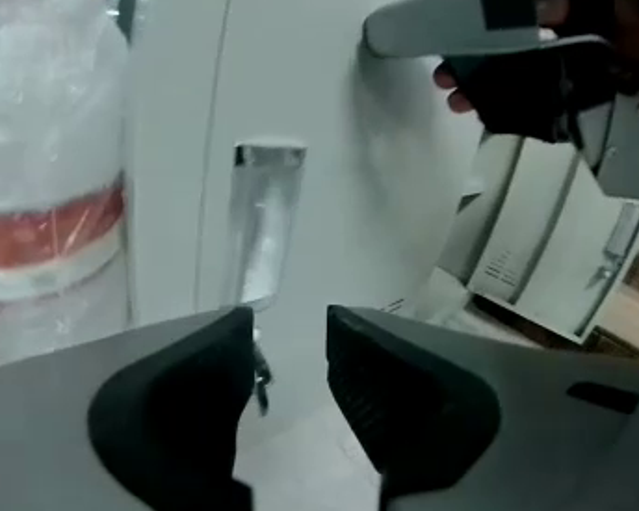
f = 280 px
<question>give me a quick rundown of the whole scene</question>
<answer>A gripper with two black fingertips is facing a light-colored metal cabinet door with a recessed handle. Another gripper-like device, with a hand in a dark glove or wrap, is at the upper right, and more cabinets are visible behind it. A plastic-wrapped white item with a reddish band is on the left.</answer>
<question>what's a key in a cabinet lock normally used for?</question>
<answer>It's used to lock or unlock the cabinet door.</answer>
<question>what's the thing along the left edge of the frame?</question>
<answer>It's something white with a reddish-orange band, covered in clear plastic.</answer>
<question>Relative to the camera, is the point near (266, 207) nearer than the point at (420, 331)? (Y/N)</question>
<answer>N</answer>
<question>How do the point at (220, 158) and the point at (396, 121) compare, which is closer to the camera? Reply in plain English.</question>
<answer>The point at (220, 158), it seems.</answer>
